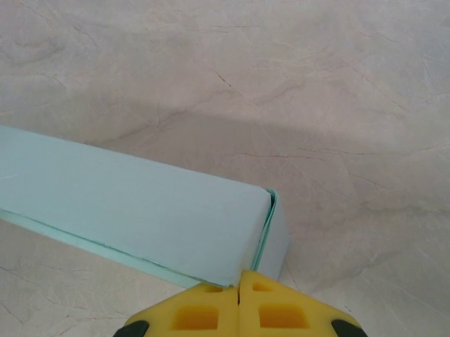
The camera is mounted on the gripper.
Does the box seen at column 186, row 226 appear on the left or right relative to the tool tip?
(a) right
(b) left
(b) left

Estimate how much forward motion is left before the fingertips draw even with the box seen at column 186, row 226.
1.3 cm

